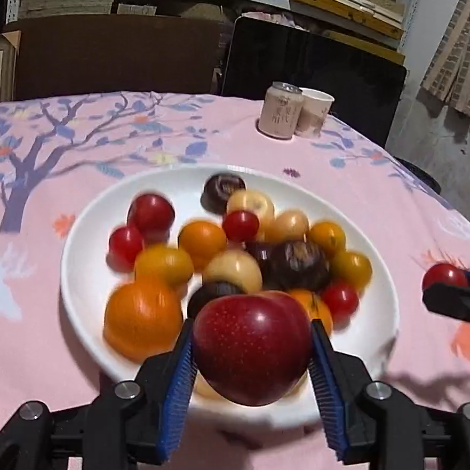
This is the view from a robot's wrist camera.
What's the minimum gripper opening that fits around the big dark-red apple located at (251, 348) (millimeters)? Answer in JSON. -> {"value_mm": 38}
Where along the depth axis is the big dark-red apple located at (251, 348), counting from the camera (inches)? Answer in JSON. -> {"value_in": 3.5}
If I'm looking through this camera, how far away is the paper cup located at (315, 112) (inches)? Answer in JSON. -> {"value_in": 21.5}
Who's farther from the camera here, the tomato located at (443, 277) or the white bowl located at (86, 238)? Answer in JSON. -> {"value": "white bowl"}
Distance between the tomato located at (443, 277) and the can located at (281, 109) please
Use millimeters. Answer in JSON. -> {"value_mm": 426}
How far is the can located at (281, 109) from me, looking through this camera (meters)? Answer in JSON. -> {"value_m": 0.510}
